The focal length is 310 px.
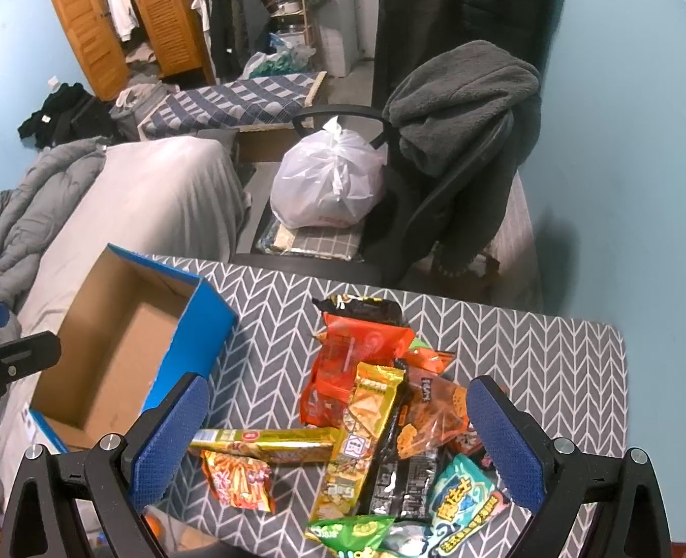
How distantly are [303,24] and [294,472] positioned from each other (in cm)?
247.3

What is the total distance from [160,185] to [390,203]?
839 mm

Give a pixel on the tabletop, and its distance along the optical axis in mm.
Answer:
[527,338], 387 mm

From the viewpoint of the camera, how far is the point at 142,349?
15.97 inches

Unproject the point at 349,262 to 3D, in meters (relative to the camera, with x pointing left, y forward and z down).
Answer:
(-0.013, 0.638, -0.033)

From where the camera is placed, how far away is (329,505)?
25.8 centimetres

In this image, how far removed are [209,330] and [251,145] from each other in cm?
149.4

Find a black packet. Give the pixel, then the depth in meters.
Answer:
[395, 475], 0.280 meters

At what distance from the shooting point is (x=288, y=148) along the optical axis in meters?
1.588

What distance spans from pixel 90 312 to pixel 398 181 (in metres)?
0.797

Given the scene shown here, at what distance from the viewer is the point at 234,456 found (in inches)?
11.74

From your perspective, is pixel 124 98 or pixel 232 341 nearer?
pixel 232 341

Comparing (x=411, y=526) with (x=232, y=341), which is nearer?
(x=411, y=526)

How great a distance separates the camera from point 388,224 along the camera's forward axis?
0.771 meters

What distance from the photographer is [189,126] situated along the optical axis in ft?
4.700

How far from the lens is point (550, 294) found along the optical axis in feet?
2.263

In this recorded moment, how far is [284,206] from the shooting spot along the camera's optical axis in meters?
0.733

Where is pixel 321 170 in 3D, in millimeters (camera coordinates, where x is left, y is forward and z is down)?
(48, 680, -245)

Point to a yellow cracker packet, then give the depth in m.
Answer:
[362,429], 0.261 m

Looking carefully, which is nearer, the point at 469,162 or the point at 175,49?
the point at 469,162

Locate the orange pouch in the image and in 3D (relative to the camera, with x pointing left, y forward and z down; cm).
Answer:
[349,368], at (-0.7, 30.3, 8.9)

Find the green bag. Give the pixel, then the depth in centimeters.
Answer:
(354, 541), 20.5 centimeters
